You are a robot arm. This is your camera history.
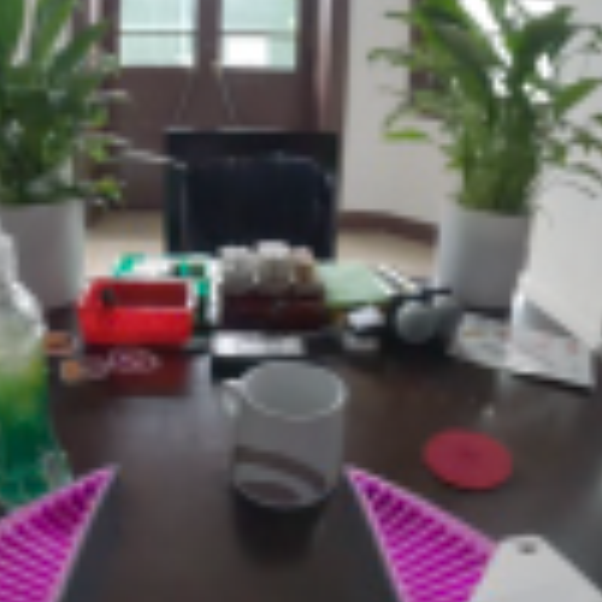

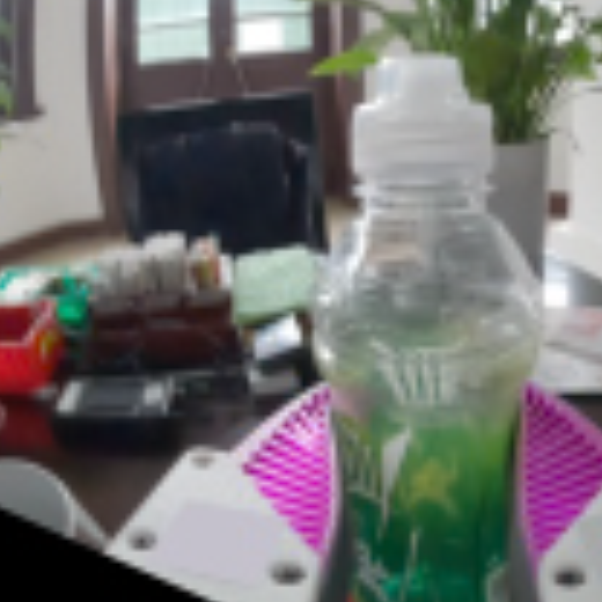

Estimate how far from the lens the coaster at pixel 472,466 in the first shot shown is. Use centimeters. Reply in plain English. The image puts the coaster at pixel 472,466 in the first shot shown at a depth of 46.0 cm.
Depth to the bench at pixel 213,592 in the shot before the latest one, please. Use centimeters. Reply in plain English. The range from the camera to the bench at pixel 213,592 in the shot before the latest one is 31.8 cm.
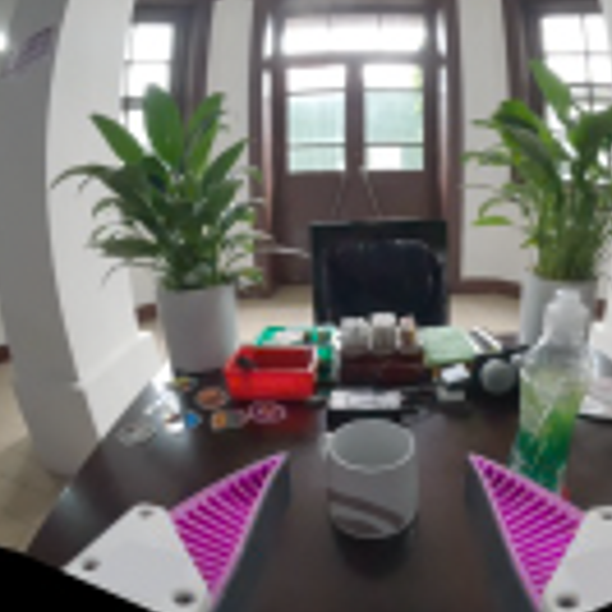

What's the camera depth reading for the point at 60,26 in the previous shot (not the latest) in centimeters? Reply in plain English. The point at 60,26 in the previous shot (not the latest) is at a depth of 279.6 cm.
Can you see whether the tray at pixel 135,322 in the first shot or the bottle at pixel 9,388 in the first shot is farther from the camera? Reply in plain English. Seen from the camera, of the tray at pixel 135,322 in the first shot and the bottle at pixel 9,388 in the first shot the further one is the tray.
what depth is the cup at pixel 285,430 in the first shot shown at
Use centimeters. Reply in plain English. Relative to the camera, the cup at pixel 285,430 in the first shot shown sits at a depth of 37.9 cm.
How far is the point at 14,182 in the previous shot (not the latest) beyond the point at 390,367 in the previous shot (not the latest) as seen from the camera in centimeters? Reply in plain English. The range offset of the point at 14,182 in the previous shot (not the latest) beyond the point at 390,367 in the previous shot (not the latest) is 301.6 cm.
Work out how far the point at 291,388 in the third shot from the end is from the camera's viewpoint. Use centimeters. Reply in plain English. The camera depth at the point at 291,388 in the third shot from the end is 44.6 cm.
